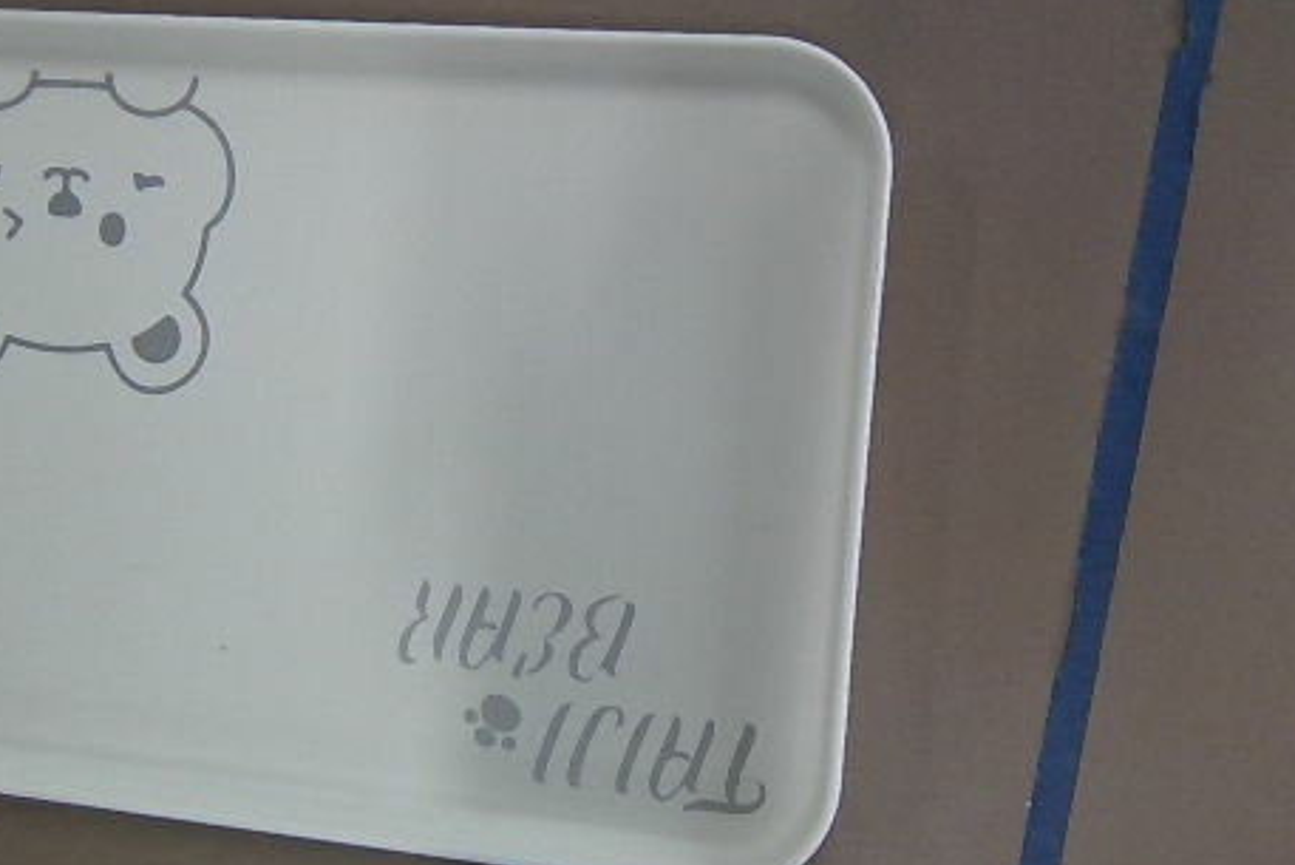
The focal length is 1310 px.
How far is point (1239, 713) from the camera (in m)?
0.331
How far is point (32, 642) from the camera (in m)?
0.382
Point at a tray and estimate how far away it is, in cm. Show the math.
Pixel: (335, 423)
Edges: (299, 834), (361, 25)
Span in the image = √((361 - 299)² + (834 - 25)²) = 811 px
Real span ≈ 22.4 cm
Depth = focal length × real span / span in the image = 1310 × 22.4 / 811 = 36.2 cm
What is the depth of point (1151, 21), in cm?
32.9
